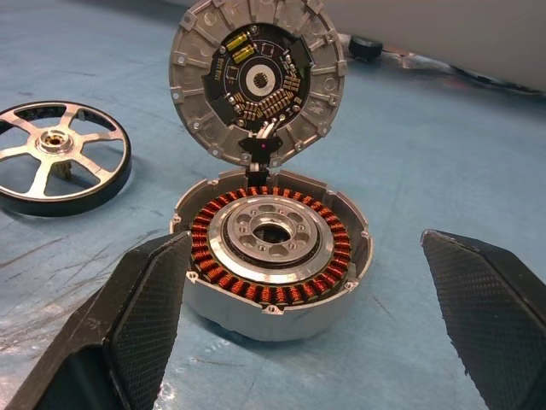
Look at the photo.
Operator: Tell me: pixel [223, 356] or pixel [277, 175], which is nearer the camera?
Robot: Pixel [223, 356]
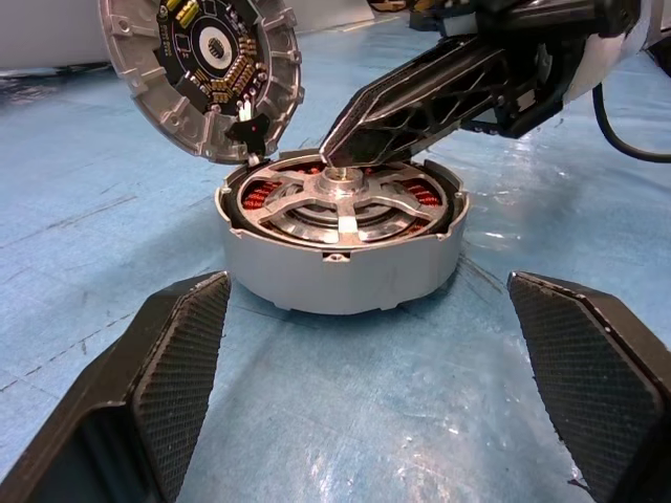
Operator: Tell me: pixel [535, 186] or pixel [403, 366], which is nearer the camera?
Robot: Pixel [403, 366]
